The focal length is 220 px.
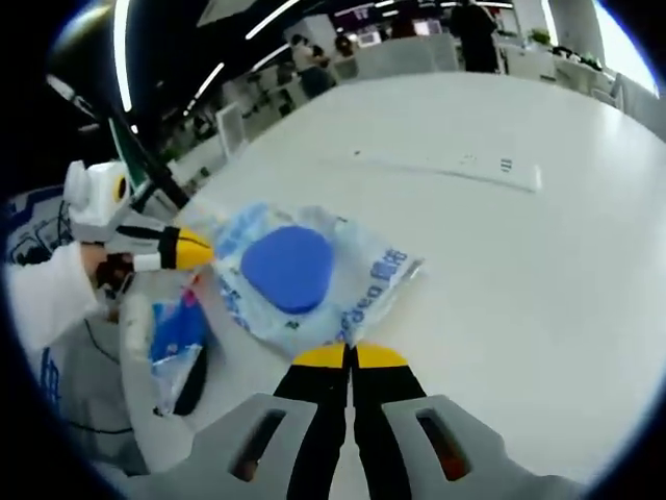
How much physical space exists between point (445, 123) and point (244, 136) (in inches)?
60.60

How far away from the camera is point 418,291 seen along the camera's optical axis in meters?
0.140

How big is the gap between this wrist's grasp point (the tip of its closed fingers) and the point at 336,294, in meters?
0.032

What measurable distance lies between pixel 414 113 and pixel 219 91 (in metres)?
5.187

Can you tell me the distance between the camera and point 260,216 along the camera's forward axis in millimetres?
242

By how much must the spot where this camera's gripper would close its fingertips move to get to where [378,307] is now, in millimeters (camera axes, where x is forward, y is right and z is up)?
(2, 10, 16)

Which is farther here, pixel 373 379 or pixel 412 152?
pixel 412 152

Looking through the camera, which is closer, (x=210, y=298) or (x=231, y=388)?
(x=231, y=388)

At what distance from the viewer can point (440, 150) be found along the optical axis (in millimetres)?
229

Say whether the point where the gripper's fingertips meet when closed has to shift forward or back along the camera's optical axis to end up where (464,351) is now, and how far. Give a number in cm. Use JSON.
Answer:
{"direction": "back", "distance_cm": 2.4}

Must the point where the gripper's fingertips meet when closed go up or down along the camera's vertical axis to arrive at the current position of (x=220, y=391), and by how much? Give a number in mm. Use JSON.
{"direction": "down", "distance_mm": 73}

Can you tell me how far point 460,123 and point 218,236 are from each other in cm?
36.7

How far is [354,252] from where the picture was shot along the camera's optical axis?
0.154 m

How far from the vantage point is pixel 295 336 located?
13.9 cm

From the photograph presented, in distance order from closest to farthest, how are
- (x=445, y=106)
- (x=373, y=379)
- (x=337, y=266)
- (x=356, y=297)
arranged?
1. (x=373, y=379)
2. (x=356, y=297)
3. (x=337, y=266)
4. (x=445, y=106)

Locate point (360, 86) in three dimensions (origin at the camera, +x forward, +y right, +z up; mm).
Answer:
(639, 59, 558)

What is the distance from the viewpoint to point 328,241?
17.6 centimetres

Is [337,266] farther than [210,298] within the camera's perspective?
No

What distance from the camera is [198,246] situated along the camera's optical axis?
0.196 metres

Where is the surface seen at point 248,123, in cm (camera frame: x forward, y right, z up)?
(394.7, -207.8, 261.7)

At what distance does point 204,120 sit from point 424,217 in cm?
543.4

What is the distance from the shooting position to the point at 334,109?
0.507 metres

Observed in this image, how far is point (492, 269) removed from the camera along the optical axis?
12.6 centimetres

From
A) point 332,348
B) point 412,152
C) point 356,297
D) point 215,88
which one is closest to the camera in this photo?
point 332,348

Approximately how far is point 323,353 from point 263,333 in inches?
3.03

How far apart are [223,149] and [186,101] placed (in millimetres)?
4269

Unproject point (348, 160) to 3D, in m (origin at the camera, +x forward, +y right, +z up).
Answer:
(0.285, 0.006, 0.113)
